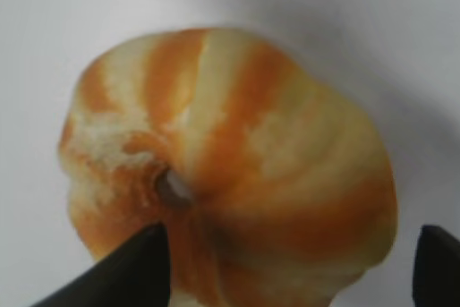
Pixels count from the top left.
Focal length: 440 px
Q: How far do the arm's fingertips sit from the croissant located at column 236, row 138 in cm? Just the number.
A: 4.0
